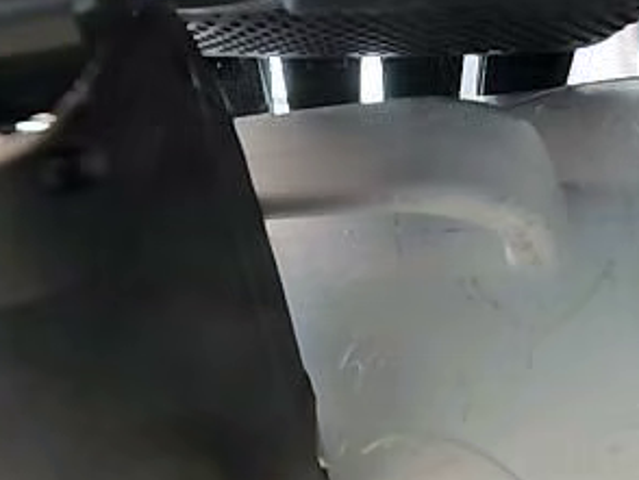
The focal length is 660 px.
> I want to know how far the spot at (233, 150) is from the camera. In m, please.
0.061 m
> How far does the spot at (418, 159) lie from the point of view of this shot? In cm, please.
8.1 cm
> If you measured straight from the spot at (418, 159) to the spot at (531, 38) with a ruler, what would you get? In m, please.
0.020 m
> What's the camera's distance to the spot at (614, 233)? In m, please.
0.084 m
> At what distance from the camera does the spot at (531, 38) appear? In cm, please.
7.7 cm
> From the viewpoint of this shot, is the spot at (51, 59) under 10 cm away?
yes
